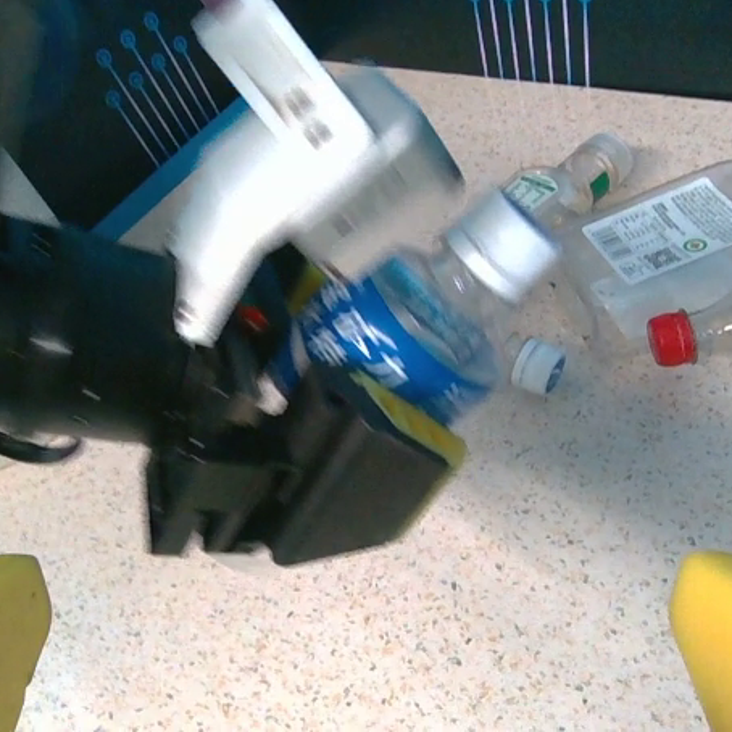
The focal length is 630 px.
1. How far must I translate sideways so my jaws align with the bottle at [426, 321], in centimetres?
right 2.1
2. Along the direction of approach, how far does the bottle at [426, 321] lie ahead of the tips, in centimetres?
10.0
